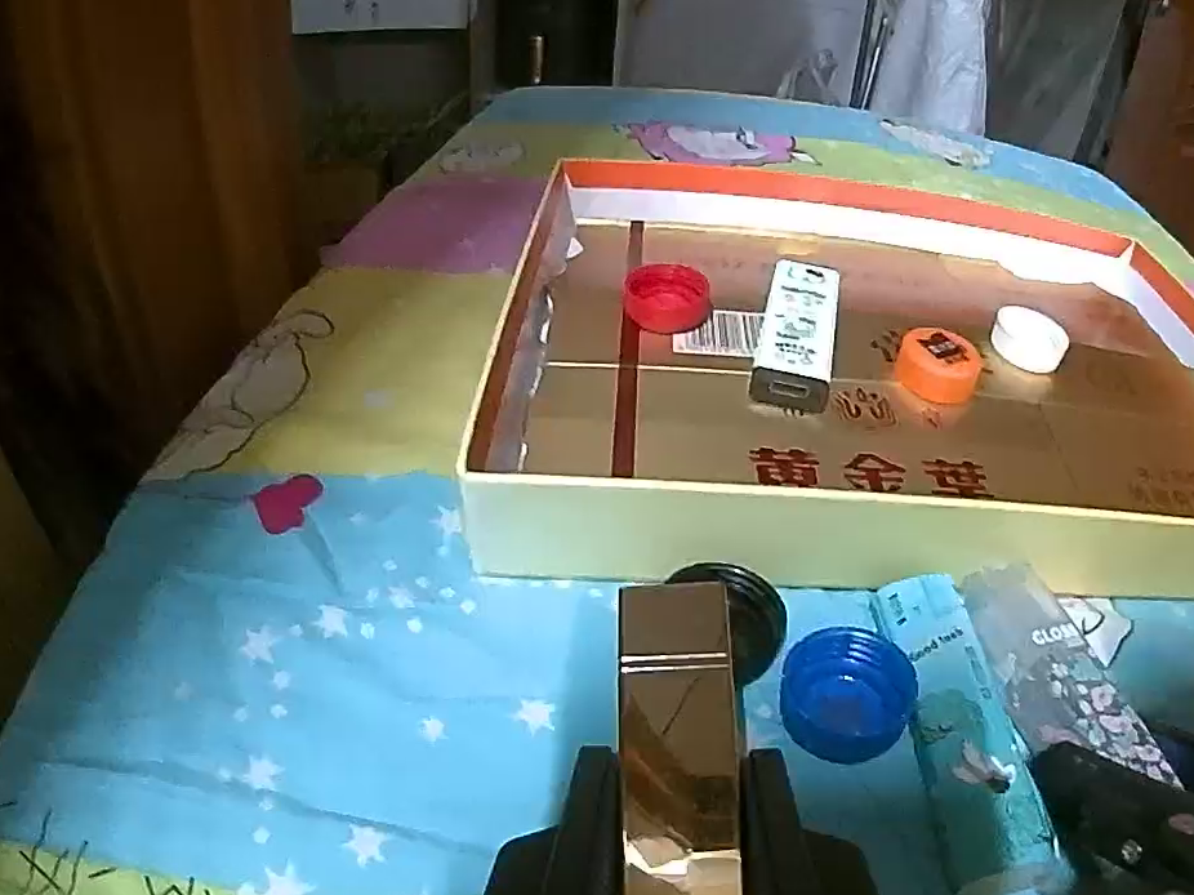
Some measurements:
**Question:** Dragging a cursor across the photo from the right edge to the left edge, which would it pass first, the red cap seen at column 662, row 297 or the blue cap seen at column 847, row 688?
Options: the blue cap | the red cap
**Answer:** the blue cap

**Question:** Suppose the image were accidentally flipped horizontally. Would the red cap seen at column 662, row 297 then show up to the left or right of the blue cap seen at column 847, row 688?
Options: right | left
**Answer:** right

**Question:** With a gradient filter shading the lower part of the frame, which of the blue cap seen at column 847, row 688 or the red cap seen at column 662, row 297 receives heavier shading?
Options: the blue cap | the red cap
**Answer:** the blue cap

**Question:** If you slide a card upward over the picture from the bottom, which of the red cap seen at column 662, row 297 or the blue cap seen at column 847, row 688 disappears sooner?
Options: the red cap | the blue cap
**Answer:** the blue cap

